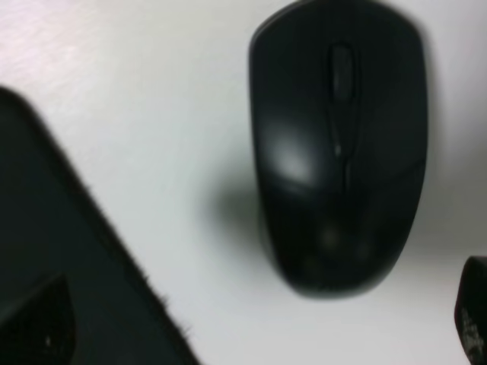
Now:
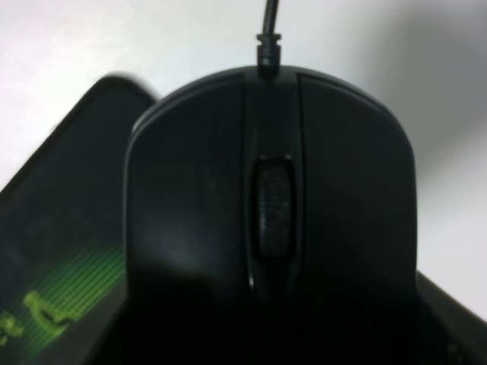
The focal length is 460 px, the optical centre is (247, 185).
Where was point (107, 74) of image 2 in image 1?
out of view
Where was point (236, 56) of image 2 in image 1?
[168, 110]
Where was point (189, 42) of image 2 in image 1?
[106, 74]
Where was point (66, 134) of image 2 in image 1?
out of view
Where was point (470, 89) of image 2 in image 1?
[450, 227]
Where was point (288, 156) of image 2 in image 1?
moved
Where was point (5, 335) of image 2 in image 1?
out of view
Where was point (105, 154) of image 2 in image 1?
out of view
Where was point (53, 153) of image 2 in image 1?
out of view
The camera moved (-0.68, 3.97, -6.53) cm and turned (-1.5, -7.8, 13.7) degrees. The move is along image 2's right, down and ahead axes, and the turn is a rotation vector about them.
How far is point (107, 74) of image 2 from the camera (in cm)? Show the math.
Same point in image 1: out of view, so can't triangulate
Depth by eye ≈ 24.9 cm
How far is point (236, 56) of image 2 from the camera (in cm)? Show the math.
Same point in image 1: (168, 110)
Lens distortion: small
With the camera's turn undone = (168, 110) rotated by (1.5, 7.8, -13.7) degrees = (214, 112)
Shift in y = 112 - 56 = 56 px
Pixels from centre = 112 - 185 = -73 px
Depth = (focal length * move down - pixels from centre * move ahead) / shift = (460 * 3.97 - (-73) * (-6.53)) / 56 = (1826.2 - 476.69) / 56 = 1349.51 / 56 = 24.1 cm
